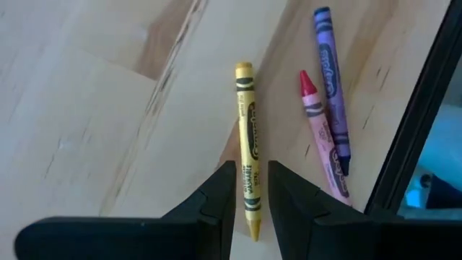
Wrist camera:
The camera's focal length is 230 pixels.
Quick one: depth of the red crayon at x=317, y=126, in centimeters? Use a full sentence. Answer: The depth of the red crayon at x=317, y=126 is 12.6cm.
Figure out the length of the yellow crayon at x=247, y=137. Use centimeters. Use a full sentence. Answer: At full length, the yellow crayon at x=247, y=137 measures close to 9.3cm.
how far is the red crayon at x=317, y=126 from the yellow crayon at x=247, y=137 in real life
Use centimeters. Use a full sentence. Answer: Between the yellow crayon at x=247, y=137 and the red crayon at x=317, y=126, the distance is 4.1cm.
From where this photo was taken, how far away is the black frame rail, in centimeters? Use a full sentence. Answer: From the lens, the black frame rail is about 14.3cm away.
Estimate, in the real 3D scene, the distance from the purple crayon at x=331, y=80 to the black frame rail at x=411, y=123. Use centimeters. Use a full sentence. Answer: The purple crayon at x=331, y=80 and the black frame rail sit about 6.4cm from each other.
